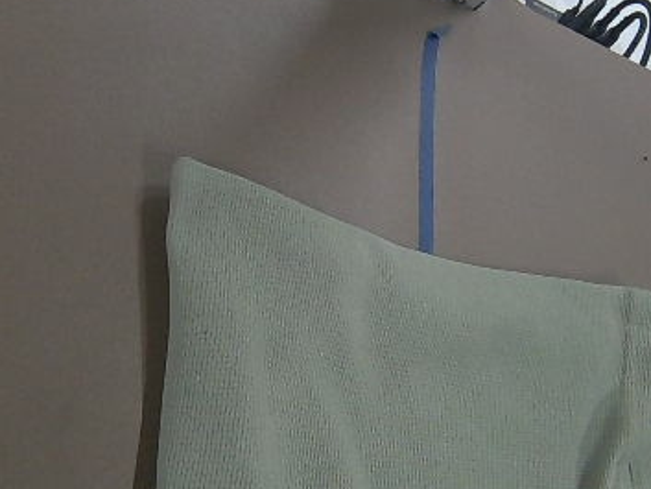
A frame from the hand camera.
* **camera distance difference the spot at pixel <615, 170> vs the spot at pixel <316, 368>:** 6.7 inches
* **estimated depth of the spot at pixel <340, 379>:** 15.9 inches
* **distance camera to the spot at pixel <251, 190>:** 15.5 inches
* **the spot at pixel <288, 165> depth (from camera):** 17.0 inches
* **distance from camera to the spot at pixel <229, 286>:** 15.1 inches
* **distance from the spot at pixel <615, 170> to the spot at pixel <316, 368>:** 11.0 inches
